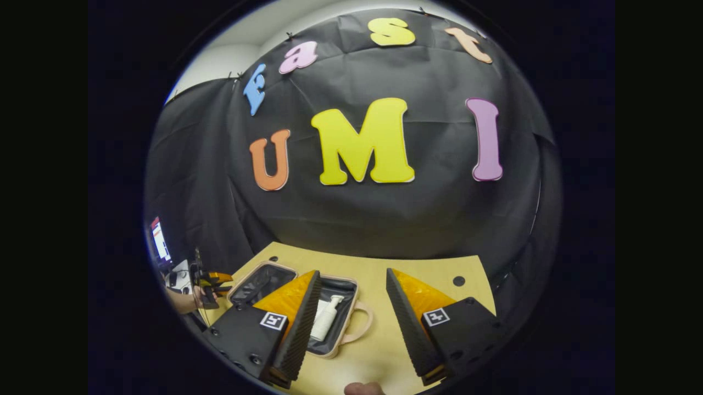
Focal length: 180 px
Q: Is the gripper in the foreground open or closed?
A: It is open.
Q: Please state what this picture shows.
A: The picture shows a fisheye view of a two-jawed gripper over a wooden table, with a white bottle in an open case and colourful letters on a black cloth behind.
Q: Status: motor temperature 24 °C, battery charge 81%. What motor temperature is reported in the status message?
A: The reported motor temperature is 24 °C.
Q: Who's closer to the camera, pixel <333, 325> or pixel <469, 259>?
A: pixel <333, 325>
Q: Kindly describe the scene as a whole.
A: A pale wooden table stands before a black cloth backdrop on which large coloured letters are displayed. Two black and orange gripper jaws extend over the table, near an open case with a dark lining that holds a white bottle. At the left edge, a lit screen and another black and orange device are partly visible.
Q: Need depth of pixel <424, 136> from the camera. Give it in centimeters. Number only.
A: 51.3
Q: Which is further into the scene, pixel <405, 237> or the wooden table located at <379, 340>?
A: pixel <405, 237>
